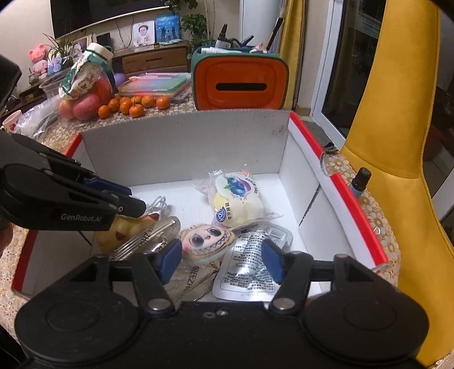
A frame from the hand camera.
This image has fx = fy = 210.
How much is the width of the snack packet? -> It measures about 6 cm.
